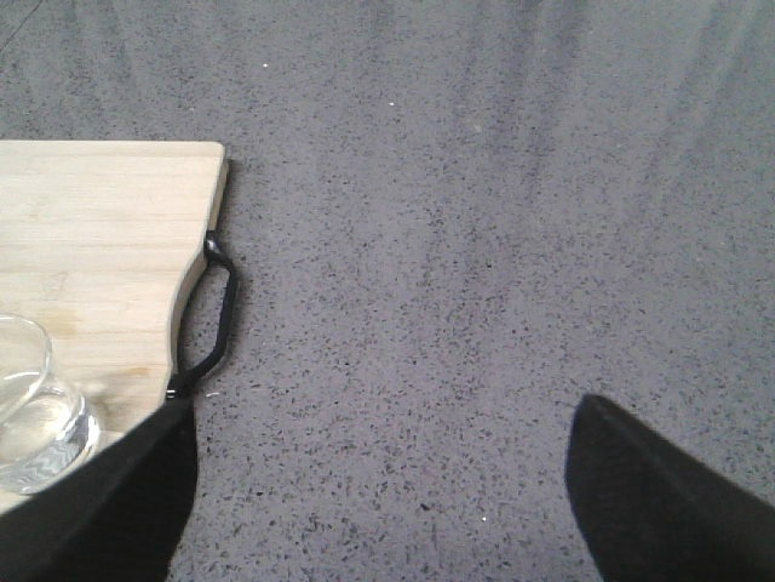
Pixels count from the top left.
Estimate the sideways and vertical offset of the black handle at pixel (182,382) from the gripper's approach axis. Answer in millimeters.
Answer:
Left 97 millimeters, down 73 millimeters.
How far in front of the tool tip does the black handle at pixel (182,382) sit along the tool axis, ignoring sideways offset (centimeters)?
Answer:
About 14.7 centimeters.
